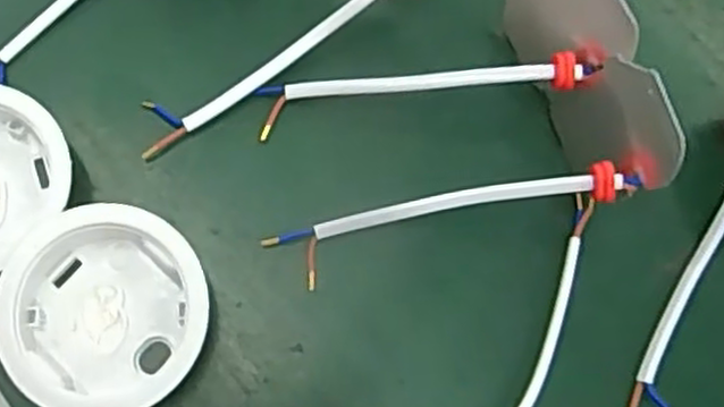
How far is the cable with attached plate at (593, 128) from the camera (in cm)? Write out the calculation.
Opposite edges: (306, 288), (669, 96)
Physical span ~ 14.8 cm
Span in pixels = sqrt((669 - 306)**2 + (288 - 96)**2) = 411 px
Focal length ~ 830 px
Distance from the camera = focal length * physical span / span in pixels = 830 * 14.8 / 411 = 29.9 cm
